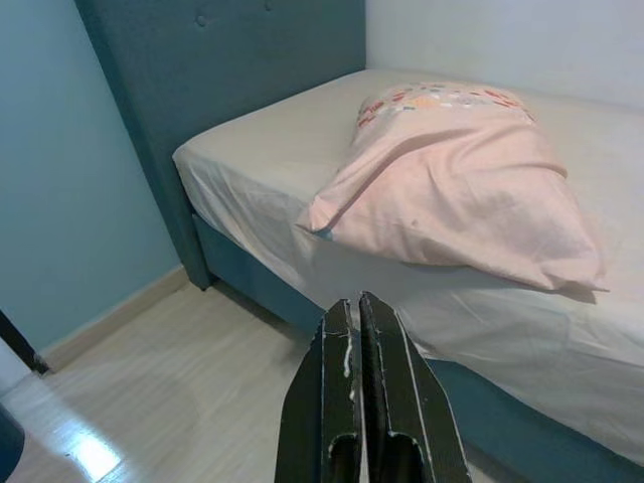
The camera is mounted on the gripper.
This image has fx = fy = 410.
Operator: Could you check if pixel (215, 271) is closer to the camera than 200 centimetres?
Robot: yep
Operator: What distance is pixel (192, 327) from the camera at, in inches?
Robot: approx. 43 inches
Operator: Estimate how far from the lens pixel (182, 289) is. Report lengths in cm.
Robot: approx. 120 centimetres
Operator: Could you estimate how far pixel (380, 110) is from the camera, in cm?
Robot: approx. 77 centimetres
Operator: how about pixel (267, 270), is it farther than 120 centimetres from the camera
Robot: nope
